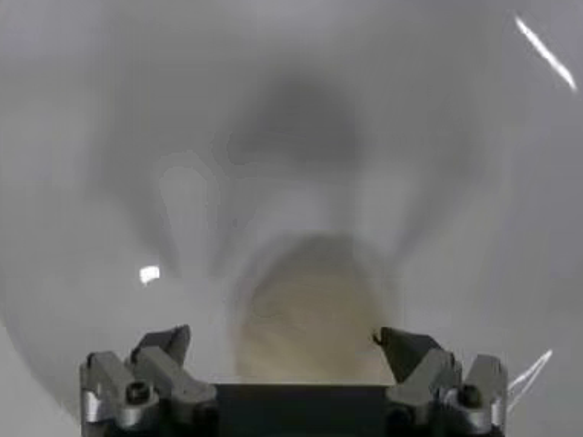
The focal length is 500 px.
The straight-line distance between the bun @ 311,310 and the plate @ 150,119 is 12.9 centimetres.
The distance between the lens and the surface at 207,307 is 26.3 centimetres.
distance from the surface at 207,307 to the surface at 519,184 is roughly 18.0 centimetres
